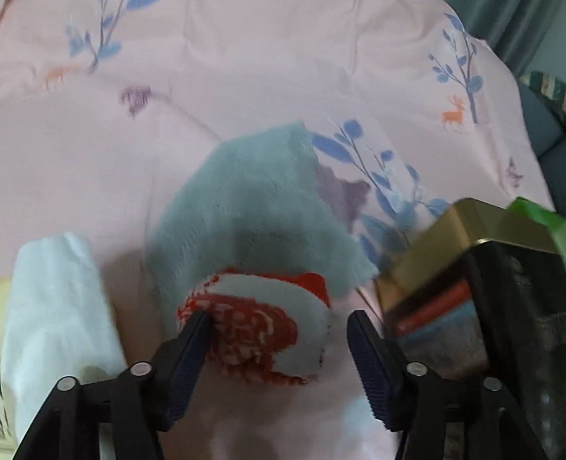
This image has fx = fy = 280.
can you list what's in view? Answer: red and white bundle, pale cloth items, printed sheet, dark boxy object, black gripper fingers
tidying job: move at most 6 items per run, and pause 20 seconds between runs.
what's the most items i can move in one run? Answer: 6 items
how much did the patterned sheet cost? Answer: i can't tell the price of the sheet from a photo.
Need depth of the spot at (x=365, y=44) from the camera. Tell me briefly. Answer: Close to 345 mm.
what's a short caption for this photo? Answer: gripper over a bundle on patterned fabric
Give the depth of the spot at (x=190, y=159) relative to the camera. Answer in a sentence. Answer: The camera is 192 mm from the spot at (x=190, y=159).
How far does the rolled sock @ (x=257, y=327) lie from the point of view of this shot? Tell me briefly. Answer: 106 mm or so.
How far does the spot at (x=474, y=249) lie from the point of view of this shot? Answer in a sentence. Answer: It's roughly 95 mm from the lens.
